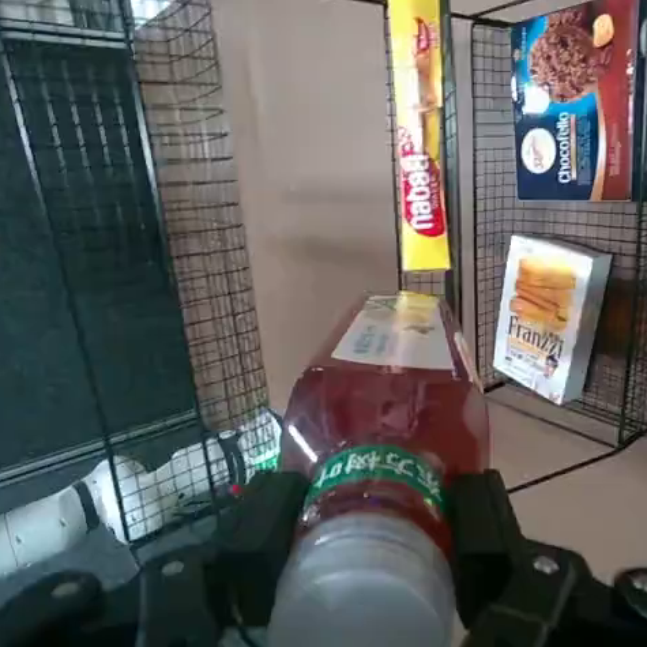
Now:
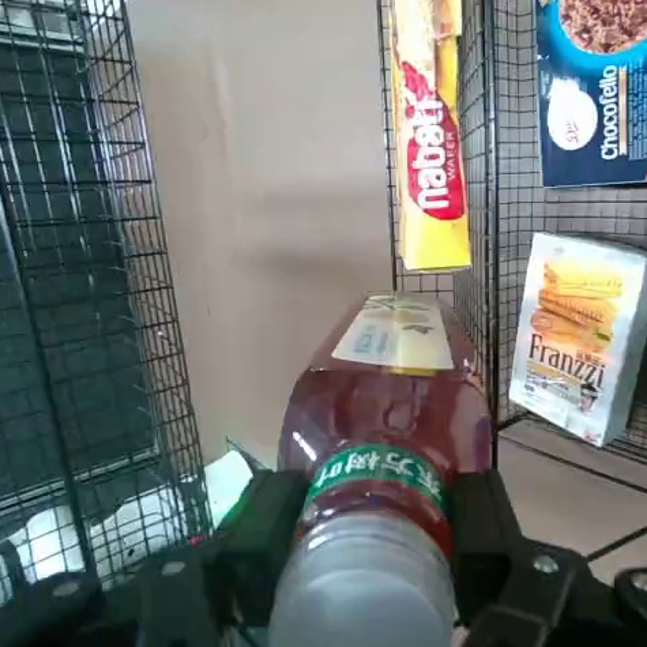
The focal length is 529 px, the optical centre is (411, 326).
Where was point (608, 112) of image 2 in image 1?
[563, 147]
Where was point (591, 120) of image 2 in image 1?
[551, 152]
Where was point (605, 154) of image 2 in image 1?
[561, 179]
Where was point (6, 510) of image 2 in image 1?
[65, 462]
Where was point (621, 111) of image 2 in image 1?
[572, 146]
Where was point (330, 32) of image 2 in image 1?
[351, 52]
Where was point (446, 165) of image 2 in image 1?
[430, 198]
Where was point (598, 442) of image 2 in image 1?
[558, 401]
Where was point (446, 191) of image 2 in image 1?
[431, 216]
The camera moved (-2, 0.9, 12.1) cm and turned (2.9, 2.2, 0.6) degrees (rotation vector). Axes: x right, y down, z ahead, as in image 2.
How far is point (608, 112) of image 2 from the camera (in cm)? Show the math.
Same point in image 1: (563, 147)
Lens distortion: small
Without the rotation = (563, 147) rotated by (-2.9, -2.2, -0.6) degrees = (537, 177)
Parallax in x = 537 - 608 = -71 px
Pixels from centre = 537 - 411 = 126 px
Depth = (focal length * move right - pixels from centre * move ahead) / parallax = (529 * (-2) - 126 * 12.1) / (-71) = (-1058 - 1524.6) / (-71) = -2582.6 / (-71) = 36.4 cm
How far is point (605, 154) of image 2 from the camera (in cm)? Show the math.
Same point in image 1: (561, 179)
Lens distortion: small
Without the rotation = (561, 179) rotated by (-2.9, -2.2, -0.6) degrees = (536, 207)
Parallax in x = 536 - 605 = -69 px
Pixels from centre = 536 - 411 = 125 px
Depth = (focal length * move right - pixels from centre * move ahead) / parallax = (529 * (-2) - 125 * 12.1) / (-69) = (-1058 - 1512.5) / (-69) = -2570.5 / (-69) = 37.3 cm
